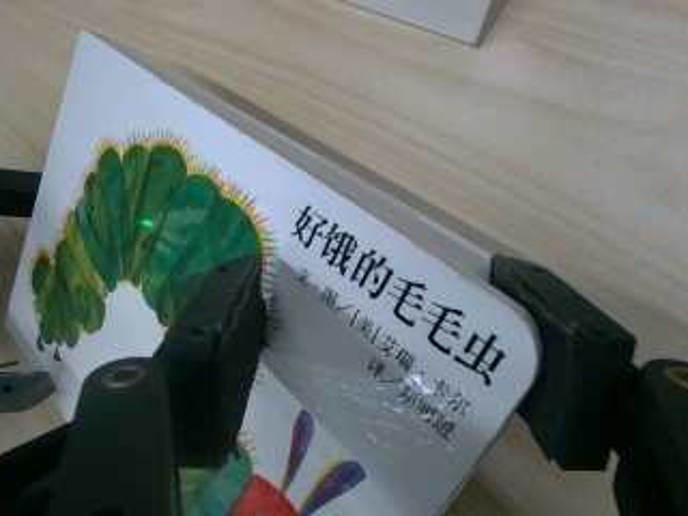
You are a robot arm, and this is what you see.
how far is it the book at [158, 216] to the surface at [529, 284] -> 4.3 in.
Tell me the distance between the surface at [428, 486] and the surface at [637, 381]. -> 1.6 in.
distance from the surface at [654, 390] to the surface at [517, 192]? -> 3.5 in.
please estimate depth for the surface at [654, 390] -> 2.5 in.
